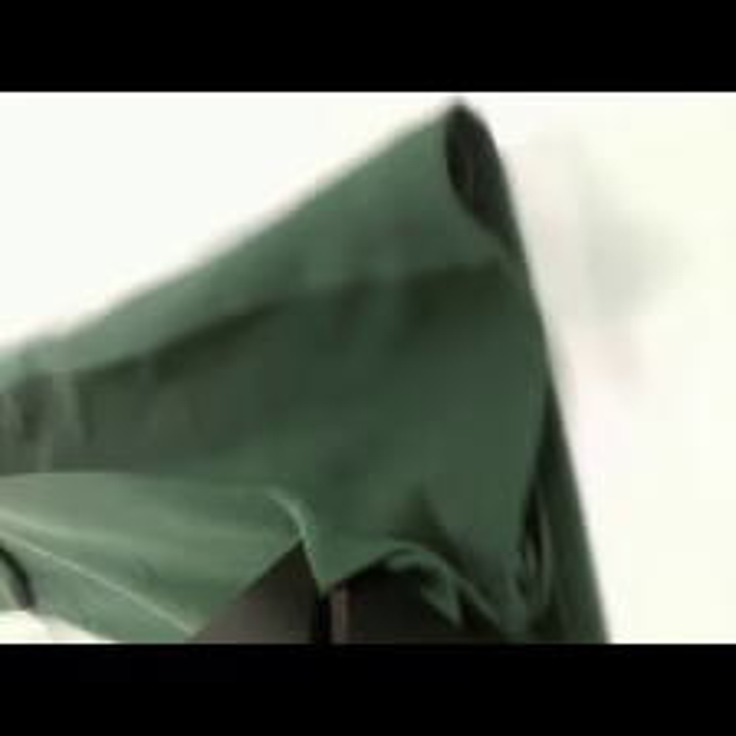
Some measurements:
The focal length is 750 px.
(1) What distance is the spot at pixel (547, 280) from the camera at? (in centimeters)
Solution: The spot at pixel (547, 280) appears at a camera distance of 18.7 cm.
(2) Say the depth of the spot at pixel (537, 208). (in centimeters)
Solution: From the lens, the spot at pixel (537, 208) is about 18.3 cm away.
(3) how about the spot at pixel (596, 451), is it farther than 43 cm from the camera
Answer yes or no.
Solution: No.
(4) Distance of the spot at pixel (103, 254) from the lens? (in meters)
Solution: The camera sees the spot at pixel (103, 254) at a depth of 0.334 m.
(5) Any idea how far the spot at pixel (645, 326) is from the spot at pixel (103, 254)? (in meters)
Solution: The distance of the spot at pixel (645, 326) from the spot at pixel (103, 254) is about 0.240 m.
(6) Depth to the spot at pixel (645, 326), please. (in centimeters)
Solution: In camera coordinates, the spot at pixel (645, 326) has a depth of 17.3 cm.
